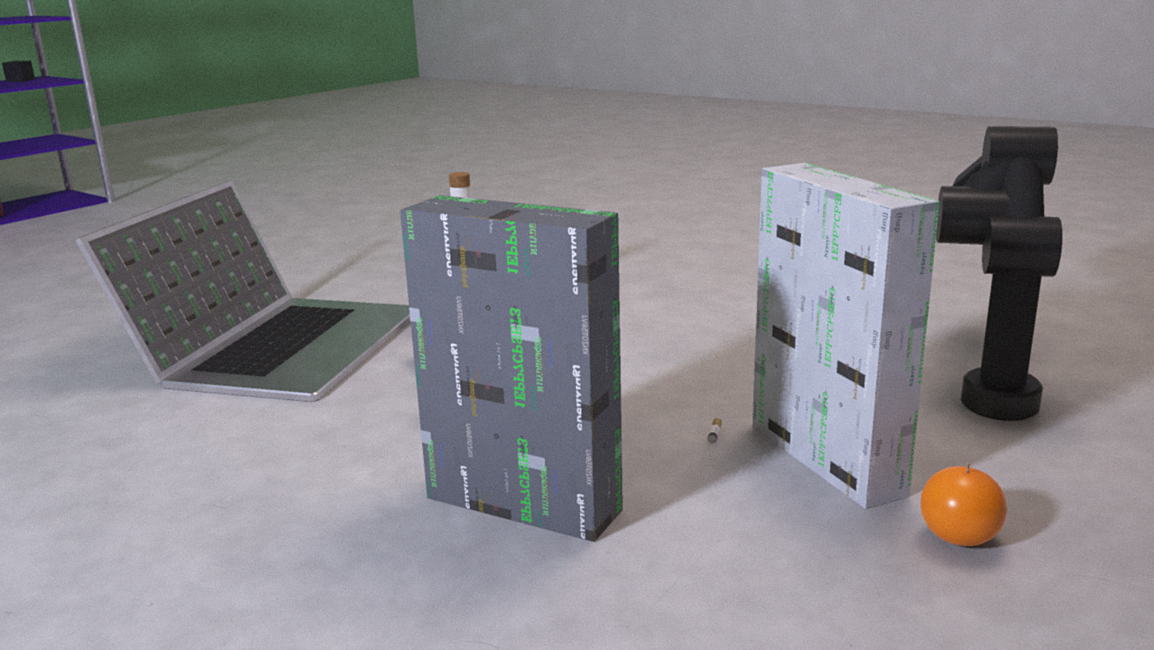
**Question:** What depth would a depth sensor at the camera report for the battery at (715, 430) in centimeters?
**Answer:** 113

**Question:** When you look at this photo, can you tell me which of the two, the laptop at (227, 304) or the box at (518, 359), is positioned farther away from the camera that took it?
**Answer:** laptop

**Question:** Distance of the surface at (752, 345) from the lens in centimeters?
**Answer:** 139

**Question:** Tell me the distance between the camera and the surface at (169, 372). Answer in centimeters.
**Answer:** 132

